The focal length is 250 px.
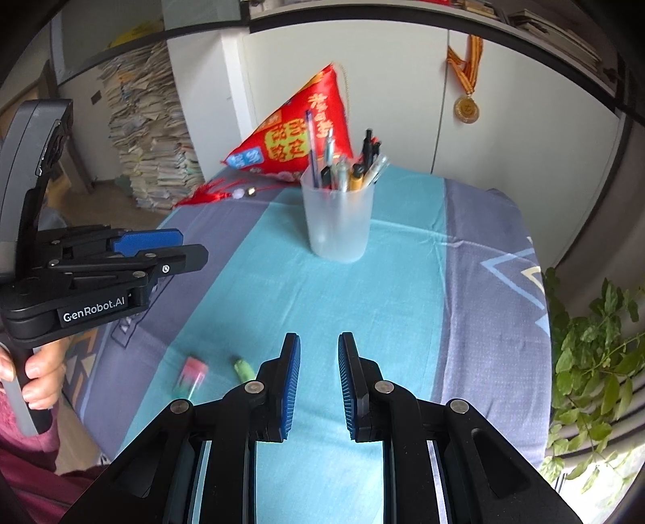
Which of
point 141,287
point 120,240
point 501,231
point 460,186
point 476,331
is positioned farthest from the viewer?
point 460,186

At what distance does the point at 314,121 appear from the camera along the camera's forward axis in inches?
11.17

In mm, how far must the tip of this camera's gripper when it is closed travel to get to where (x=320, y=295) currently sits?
122

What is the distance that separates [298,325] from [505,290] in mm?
241

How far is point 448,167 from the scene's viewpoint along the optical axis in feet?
1.77

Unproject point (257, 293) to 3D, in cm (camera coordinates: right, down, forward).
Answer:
(-6.6, 1.9, 25.6)

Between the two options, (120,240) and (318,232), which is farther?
(318,232)

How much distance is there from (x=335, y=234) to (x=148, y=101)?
1.12 m

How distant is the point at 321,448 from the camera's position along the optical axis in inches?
6.22

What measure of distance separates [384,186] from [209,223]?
276 mm

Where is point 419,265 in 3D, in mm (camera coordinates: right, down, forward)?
(112, -12, 266)

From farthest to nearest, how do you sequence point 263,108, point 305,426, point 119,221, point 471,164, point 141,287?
point 119,221, point 263,108, point 471,164, point 305,426, point 141,287

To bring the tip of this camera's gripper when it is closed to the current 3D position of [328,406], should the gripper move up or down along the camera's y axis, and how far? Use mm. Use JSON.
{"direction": "down", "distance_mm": 69}

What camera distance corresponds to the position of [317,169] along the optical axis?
0.779ft

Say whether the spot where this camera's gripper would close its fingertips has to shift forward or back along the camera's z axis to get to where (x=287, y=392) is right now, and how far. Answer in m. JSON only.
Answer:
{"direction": "back", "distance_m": 0.052}

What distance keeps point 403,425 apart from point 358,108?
64.8 cm

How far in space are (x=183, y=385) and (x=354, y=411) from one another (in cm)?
18.5

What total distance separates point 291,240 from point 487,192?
363mm

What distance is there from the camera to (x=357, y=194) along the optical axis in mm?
204

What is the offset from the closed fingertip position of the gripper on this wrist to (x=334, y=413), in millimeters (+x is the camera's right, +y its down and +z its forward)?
(10, 74, 47)

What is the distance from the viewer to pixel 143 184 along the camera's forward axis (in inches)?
45.62

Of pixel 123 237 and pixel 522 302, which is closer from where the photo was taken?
pixel 123 237

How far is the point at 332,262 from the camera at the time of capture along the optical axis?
0.908ft

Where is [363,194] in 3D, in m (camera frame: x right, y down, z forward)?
(0.038, -0.071, 0.207)

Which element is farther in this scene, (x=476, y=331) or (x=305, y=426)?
(x=476, y=331)

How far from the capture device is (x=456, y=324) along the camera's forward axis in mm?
217

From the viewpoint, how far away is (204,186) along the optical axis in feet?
1.33
